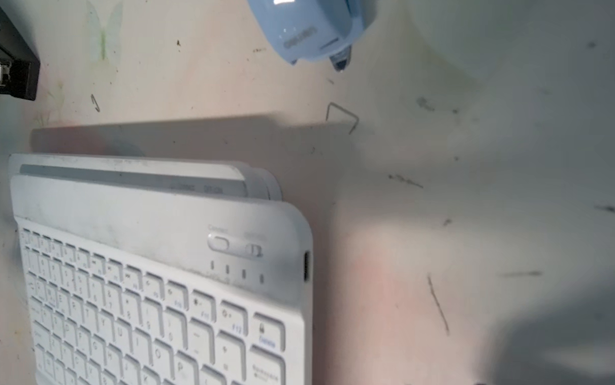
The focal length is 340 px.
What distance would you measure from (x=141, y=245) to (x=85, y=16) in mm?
149

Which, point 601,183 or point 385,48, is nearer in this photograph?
point 601,183

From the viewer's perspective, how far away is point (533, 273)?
93 millimetres

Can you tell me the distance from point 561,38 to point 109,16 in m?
0.215

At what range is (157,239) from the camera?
14.8 centimetres

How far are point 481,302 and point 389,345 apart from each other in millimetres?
35

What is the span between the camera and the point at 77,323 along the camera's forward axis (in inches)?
8.09

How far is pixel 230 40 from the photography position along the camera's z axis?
0.147 m

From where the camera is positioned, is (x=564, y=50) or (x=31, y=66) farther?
(x=31, y=66)

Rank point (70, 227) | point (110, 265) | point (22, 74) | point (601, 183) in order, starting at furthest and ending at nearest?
point (22, 74) > point (70, 227) > point (110, 265) > point (601, 183)

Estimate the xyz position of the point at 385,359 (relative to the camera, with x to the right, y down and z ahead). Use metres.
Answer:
(0.027, 0.055, 0.119)

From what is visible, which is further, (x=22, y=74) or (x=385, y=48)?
(x=22, y=74)

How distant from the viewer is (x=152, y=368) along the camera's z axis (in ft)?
0.543

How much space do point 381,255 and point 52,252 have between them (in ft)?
0.706

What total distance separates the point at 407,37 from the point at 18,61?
0.916 feet

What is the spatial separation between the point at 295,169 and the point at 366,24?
5.3 cm

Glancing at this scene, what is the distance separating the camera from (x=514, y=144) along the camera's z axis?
0.093 m

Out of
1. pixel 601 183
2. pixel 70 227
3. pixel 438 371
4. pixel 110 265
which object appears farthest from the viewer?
pixel 70 227

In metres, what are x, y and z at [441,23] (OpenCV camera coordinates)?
(0.039, -0.045, 0.101)

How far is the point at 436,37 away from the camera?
102mm

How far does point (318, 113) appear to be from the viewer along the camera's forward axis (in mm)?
126

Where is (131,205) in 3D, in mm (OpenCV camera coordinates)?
(-81, 6, 157)

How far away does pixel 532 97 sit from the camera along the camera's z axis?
0.296 ft
